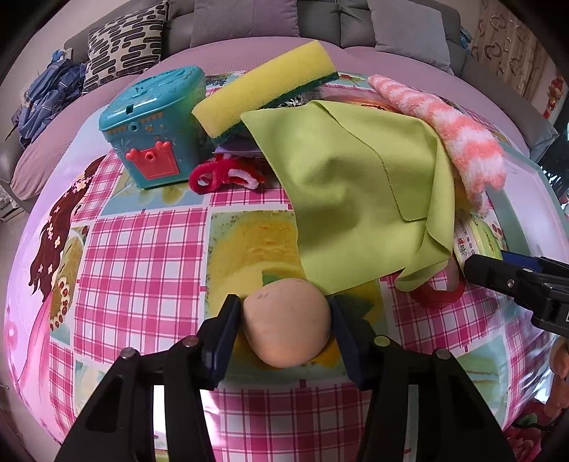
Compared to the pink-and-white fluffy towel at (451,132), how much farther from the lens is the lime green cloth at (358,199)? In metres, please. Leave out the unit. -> 0.049
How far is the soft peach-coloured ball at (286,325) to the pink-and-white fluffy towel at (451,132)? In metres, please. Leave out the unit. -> 0.124
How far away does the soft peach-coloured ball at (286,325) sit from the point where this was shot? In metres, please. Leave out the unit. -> 0.104
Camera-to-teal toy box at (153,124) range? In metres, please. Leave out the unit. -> 0.110
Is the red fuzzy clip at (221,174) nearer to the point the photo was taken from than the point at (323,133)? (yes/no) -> no
